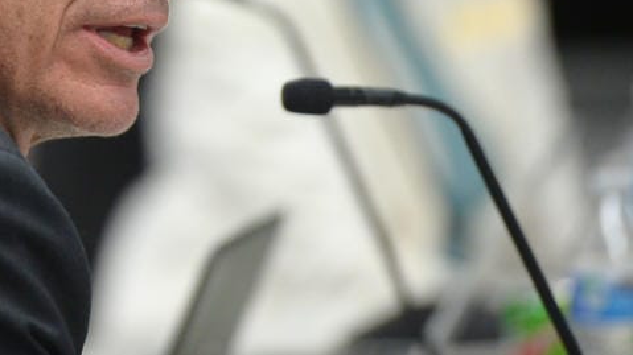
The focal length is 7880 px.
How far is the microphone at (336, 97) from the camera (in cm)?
367.5
